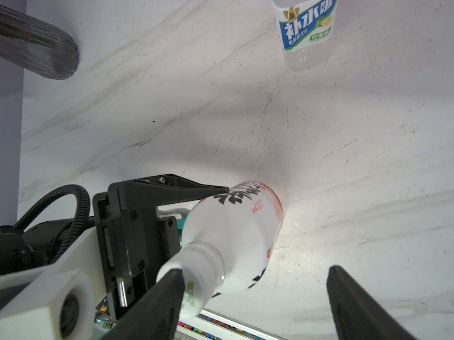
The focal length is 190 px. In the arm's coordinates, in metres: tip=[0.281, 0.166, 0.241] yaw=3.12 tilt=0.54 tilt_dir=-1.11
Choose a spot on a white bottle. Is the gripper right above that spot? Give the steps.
White bottle: at (231, 228)
Spot straight below the gripper: (275, 237)
Gap right in the image ~ -0.026 m
Gap up in the image ~ 0.011 m
Image right, in the arm's axes = (cos(yaw), sin(yaw)) = (cos(3.12), sin(3.12)) = (-1.000, 0.022)
Image up, in the arm's axes = (-sin(yaw), cos(yaw)) = (-0.022, -1.000)
Move = gap right * image right + gap up * image up = -0.026 * (-1.000, 0.022) + 0.011 * (-0.022, -1.000) = (0.026, -0.012) m
New position = tip + move = (0.281, 0.166) + (0.026, -0.012) = (0.307, 0.154) m
Length of the move = sqrt(0.026**2 + (-0.012)**2) = 0.029 m
Lined up (within 0.02 m)? 0.029 >= 0.02, so no
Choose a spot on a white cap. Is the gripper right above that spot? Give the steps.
White cap: at (198, 260)
Spot straight below the gripper: (275, 237)
Gap right in the image ~ -0.031 m
Gap up in the image ~ 0.003 m
Image right, in the arm's axes = (cos(yaw), sin(yaw)) = (cos(3.12), sin(3.12)) = (-1.000, 0.022)
Image up, in the arm's axes = (-sin(yaw), cos(yaw)) = (-0.022, -1.000)
Move = gap right * image right + gap up * image up = -0.031 * (-1.000, 0.022) + 0.003 * (-0.022, -1.000) = (0.031, -0.004) m
New position = tip + move = (0.281, 0.166) + (0.031, -0.004) = (0.312, 0.162) m
Length of the move = sqrt(0.031**2 + (-0.004)**2) = 0.031 m
Lined up (within 0.02 m)? 0.031 >= 0.02, so no
